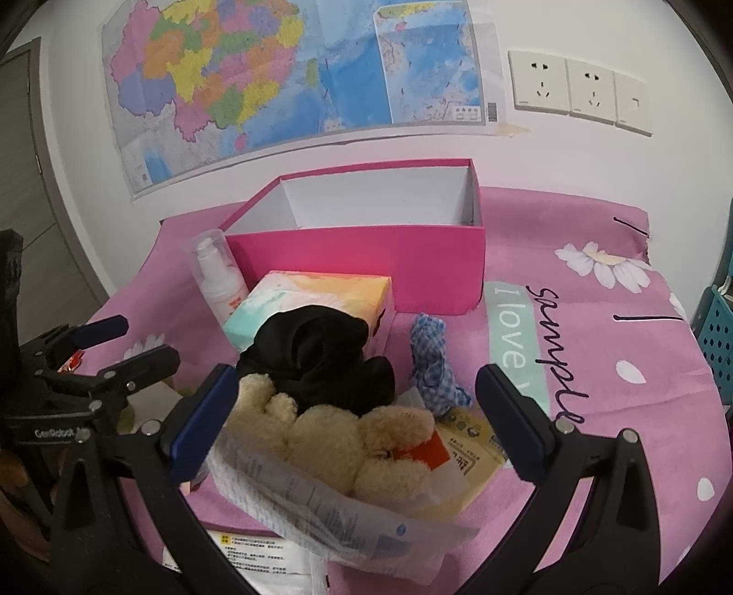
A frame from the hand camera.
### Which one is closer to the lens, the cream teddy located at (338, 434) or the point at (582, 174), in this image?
cream teddy located at (338, 434)

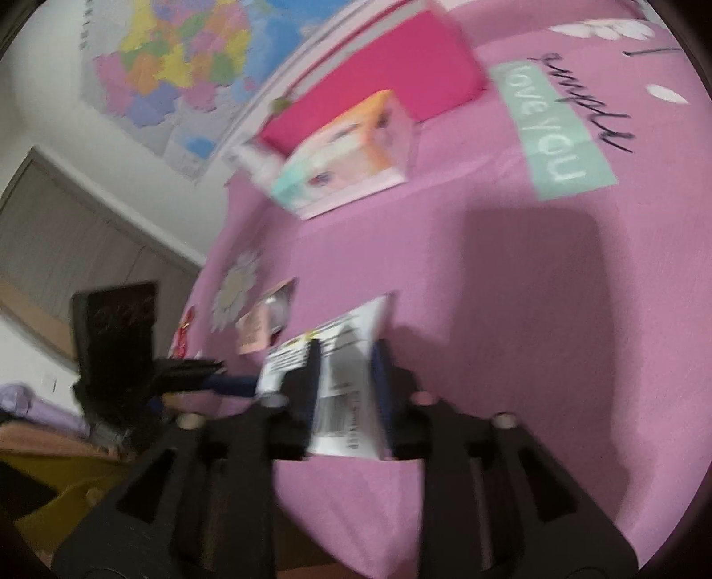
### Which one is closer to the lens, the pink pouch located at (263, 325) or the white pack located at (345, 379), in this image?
white pack

